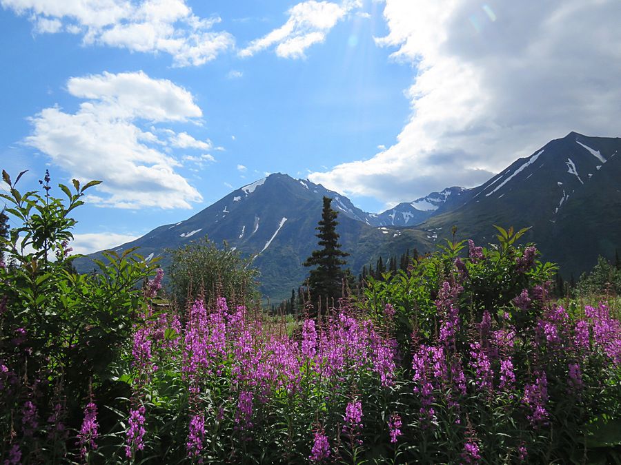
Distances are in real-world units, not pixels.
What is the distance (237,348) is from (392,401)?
231 centimetres

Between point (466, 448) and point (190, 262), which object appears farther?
point (190, 262)

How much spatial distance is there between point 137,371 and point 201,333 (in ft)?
3.16

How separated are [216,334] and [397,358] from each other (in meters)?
2.84

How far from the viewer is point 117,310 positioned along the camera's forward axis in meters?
4.41

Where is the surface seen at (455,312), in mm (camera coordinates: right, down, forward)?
(2096, 1155, 5004)

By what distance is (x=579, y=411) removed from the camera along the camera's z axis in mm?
4836

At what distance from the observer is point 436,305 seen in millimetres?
5488

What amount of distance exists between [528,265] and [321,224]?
99.7 ft

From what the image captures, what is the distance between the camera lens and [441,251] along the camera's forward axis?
689 centimetres

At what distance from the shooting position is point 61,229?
16.1 feet

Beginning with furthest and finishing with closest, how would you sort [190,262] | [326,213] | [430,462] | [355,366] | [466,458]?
[326,213], [190,262], [355,366], [430,462], [466,458]

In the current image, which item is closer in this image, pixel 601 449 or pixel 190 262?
pixel 601 449

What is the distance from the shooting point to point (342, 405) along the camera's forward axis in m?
4.58

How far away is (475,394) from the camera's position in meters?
4.82

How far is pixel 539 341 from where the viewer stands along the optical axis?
504 cm

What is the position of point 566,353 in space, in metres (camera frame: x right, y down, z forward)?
(3.79, 1.79, 5.12)

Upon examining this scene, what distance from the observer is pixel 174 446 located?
430 cm

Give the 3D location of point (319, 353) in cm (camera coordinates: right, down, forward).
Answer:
(15, 189, 541)

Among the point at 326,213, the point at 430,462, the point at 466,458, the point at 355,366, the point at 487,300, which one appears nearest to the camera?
the point at 466,458

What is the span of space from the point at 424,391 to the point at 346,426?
3.25ft

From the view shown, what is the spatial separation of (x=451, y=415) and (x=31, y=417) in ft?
15.7

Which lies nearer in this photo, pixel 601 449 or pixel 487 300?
pixel 601 449
